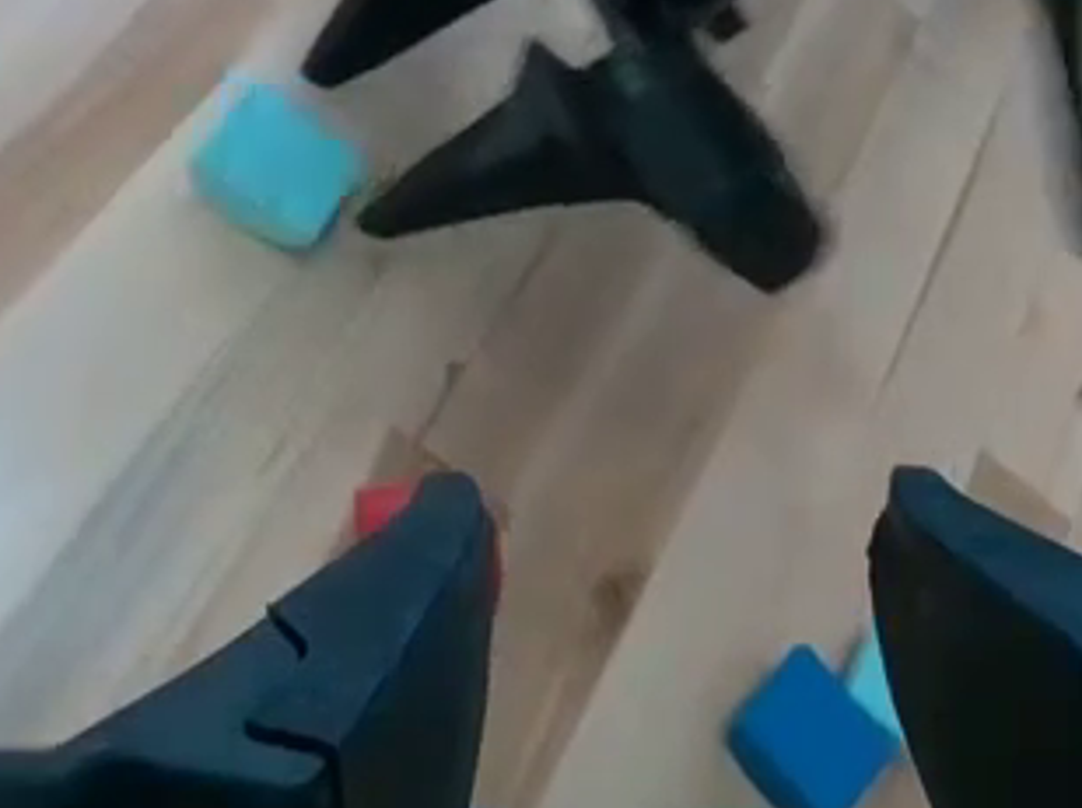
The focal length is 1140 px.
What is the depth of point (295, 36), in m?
0.322
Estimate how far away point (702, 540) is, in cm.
33.0
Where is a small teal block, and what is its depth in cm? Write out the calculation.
Pixel: (278, 169)
Endpoints: (219, 129), (336, 213)
Span in pixels = √((336 − 219)² + (213 − 129)²) = 144 px
True span ≈ 3.6 cm
Distance = focal length × true span ÷ span in pixels = 1140 × 3.6 ÷ 144 = 28.5 cm
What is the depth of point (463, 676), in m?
0.087
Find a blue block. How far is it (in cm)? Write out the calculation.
Pixel: (810, 743)
Endpoints: (758, 693), (860, 794)
Span in pixels = √((860 − 758)² + (794 − 693)²) = 144 px
True span ≈ 3.9 cm
Distance = focal length × true span ÷ span in pixels = 1140 × 3.9 ÷ 144 = 30.9 cm
